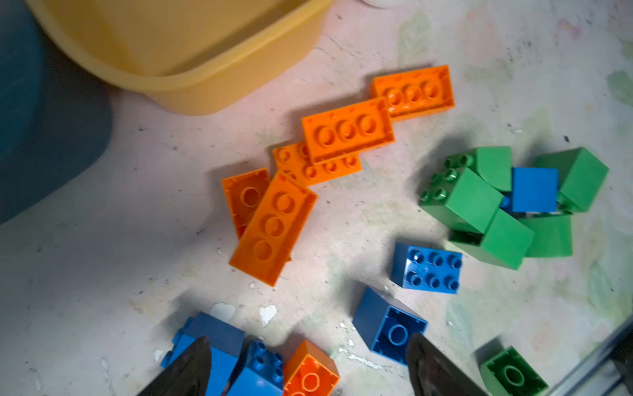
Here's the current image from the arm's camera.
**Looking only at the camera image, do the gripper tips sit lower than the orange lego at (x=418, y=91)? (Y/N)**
Y.

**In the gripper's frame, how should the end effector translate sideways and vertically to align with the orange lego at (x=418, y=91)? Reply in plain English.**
To center the orange lego at (x=418, y=91) on the tool axis, the gripper moves 0.09 meters to the right and 0.09 meters up.

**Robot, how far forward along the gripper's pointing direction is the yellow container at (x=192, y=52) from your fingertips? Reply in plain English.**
It's 0.13 meters.

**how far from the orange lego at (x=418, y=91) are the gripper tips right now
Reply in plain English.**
Close to 0.18 meters.

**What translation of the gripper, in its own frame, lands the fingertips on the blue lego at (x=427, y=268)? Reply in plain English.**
Using the gripper's own axes, the move from the fingertips to the blue lego at (x=427, y=268) is 0.10 meters to the right, 0.03 meters down and 0.08 meters forward.

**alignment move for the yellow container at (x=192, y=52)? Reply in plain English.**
Go 0.08 meters to the left and 0.11 meters up.

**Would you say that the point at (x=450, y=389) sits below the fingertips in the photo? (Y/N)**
Y.

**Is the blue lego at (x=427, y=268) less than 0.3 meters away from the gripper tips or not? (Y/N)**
Y

